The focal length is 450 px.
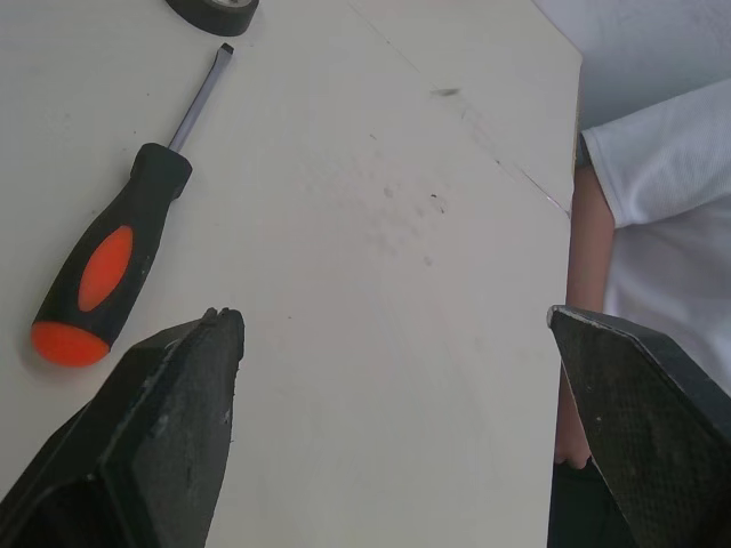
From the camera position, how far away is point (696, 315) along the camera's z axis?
0.515 meters

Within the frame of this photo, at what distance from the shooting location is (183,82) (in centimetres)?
21.7

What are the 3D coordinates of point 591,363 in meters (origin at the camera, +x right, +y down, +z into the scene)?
(0.043, 0.017, 0.085)

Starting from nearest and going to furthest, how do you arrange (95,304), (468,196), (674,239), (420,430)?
(95,304) < (420,430) < (468,196) < (674,239)

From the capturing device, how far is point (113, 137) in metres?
0.185

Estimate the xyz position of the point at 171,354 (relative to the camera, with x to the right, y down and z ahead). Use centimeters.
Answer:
(-3.0, 1.2, 6.8)

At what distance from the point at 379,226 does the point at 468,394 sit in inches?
4.22

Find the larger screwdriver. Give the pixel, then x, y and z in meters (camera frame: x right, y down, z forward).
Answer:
(119, 246), at (-0.089, -0.011, 0.157)

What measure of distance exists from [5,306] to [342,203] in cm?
15.7

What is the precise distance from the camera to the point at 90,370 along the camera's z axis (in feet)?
0.488

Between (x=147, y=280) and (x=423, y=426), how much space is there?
0.143m

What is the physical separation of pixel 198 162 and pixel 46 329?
0.320 ft

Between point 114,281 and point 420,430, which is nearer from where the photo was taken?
point 114,281

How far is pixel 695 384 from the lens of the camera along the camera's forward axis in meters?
0.063

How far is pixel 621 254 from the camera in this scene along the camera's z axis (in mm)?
572

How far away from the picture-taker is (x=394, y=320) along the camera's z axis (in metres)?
0.238

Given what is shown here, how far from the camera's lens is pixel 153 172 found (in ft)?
0.576

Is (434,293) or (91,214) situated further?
(434,293)
